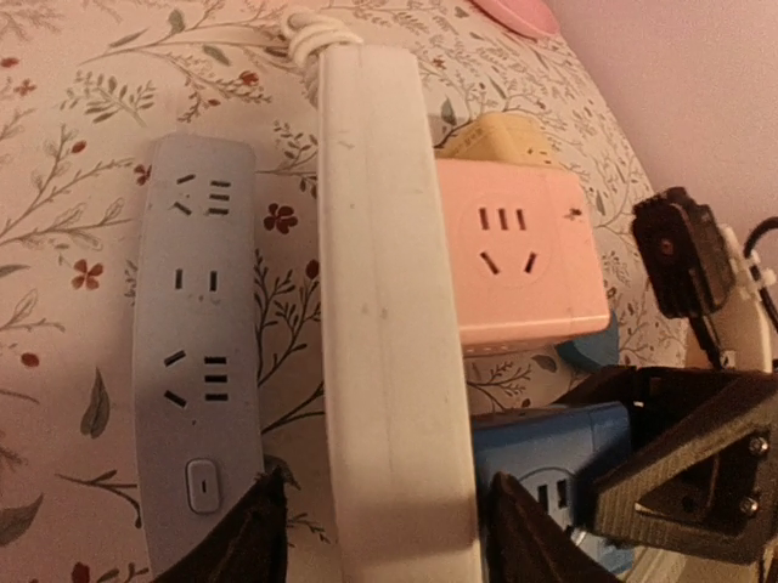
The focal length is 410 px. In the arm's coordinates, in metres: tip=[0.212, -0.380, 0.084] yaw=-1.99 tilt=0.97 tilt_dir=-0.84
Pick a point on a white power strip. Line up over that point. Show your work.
White power strip: pixel (398, 424)
Spot straight below the gripper: (387, 495)
Error right in the picture ≈ -0.006 m (measured in the arm's xy plane; from this camera angle, the point appears right of the landing spot)
Error up in the picture ≈ 0.017 m
Picture right, in the arm's axes = (cos(yaw), sin(yaw)) = (cos(-1.99), sin(-1.99)) = (-0.407, -0.913)
Picture up, in the arm's axes = (-sin(yaw), cos(yaw)) = (0.913, -0.407)
Move = error right * picture right + error up * picture up = -0.006 * (-0.407, -0.913) + 0.017 * (0.913, -0.407) = (0.018, -0.001) m
Target = tip + move = (0.212, -0.380) + (0.018, -0.001) = (0.230, -0.381) m
Distance to move = sqrt(0.018^2 + (-0.001)^2) = 0.018 m
Lined up already (within 0.02 m)? 0.018 < 0.02, so yes
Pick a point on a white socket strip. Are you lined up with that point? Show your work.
White socket strip: pixel (196, 340)
Spot straight below the gripper: (387, 495)
Error right in the picture ≈ -0.046 m
Error up in the picture ≈ 0.044 m
Picture right, in the arm's axes = (cos(yaw), sin(yaw)) = (cos(-1.99), sin(-1.99)) = (-0.407, -0.913)
Picture up, in the arm's axes = (-sin(yaw), cos(yaw)) = (0.913, -0.407)
Move = error right * picture right + error up * picture up = -0.046 * (-0.407, -0.913) + 0.044 * (0.913, -0.407) = (0.059, 0.024) m
Target = tip + move = (0.212, -0.380) + (0.059, 0.024) = (0.271, -0.356) m
Distance to move = sqrt(0.059^2 + 0.024^2) = 0.064 m
Lined up (within 0.02 m)? 0.064 >= 0.02, so no
